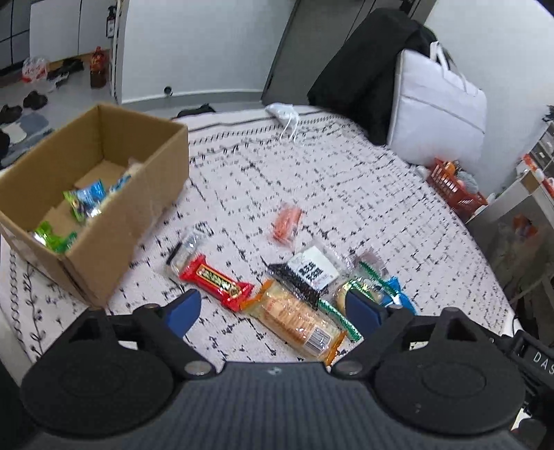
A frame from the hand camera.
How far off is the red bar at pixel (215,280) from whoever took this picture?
roughly 24.9 cm

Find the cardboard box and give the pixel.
(149,194)

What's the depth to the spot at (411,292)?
roughly 32.1 cm

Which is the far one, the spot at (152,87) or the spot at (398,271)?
the spot at (152,87)

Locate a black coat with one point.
(360,73)

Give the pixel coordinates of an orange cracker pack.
(298,318)

